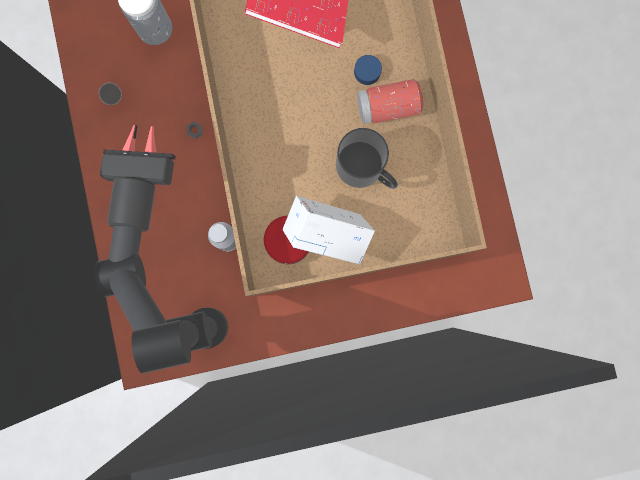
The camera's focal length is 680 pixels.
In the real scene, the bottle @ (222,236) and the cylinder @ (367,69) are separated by 0.41 metres, point to point.
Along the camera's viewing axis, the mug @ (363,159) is 1.24 metres out.
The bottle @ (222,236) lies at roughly 1.11 metres from the camera.
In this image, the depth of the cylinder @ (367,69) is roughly 1.23 metres.
